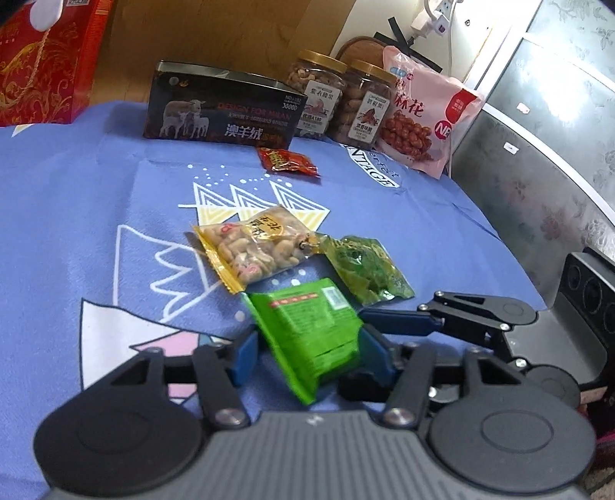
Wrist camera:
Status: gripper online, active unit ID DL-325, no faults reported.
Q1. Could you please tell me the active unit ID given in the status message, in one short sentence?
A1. The active unit ID is DL-325.

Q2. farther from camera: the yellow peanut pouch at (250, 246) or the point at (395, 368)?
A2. It would be the yellow peanut pouch at (250, 246).

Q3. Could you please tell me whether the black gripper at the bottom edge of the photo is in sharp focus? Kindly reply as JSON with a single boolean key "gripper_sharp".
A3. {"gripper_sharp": false}

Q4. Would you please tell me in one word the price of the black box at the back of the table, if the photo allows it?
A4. Unknown

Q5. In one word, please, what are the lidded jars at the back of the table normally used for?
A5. Storage

